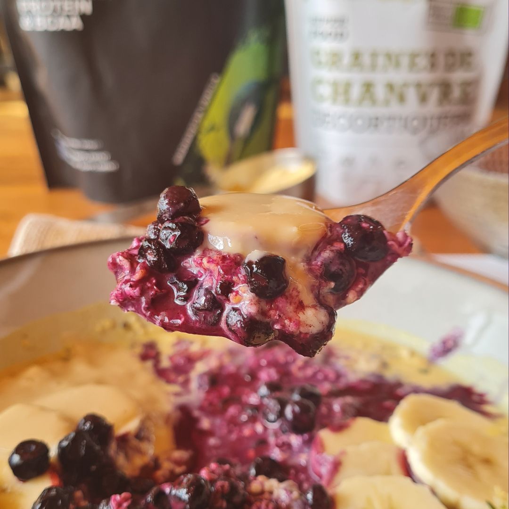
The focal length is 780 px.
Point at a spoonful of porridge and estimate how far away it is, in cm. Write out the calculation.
Location: (270, 258)
Edges: (111, 300), (505, 138)
Apparent span = √((505 - 111)² + (300 - 138)²) = 426 px
True span ≈ 9.6 cm
Depth = focal length · true span / apparent span = 780 · 9.6 / 426 = 17.6 cm
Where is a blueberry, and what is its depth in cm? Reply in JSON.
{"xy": [266, 276], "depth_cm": 16.5}
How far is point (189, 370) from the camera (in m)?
0.230
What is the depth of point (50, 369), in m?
0.225
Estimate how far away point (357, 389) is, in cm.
22.4
